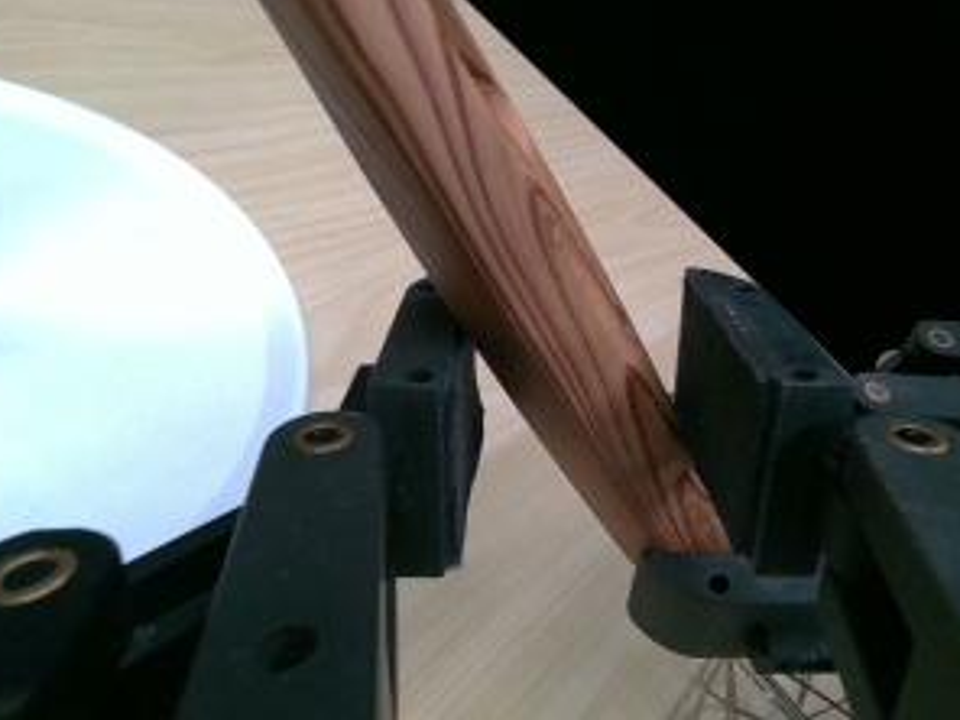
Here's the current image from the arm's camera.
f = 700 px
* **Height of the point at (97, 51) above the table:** 0.0 centimetres.
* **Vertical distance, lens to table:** 19.7 centimetres.
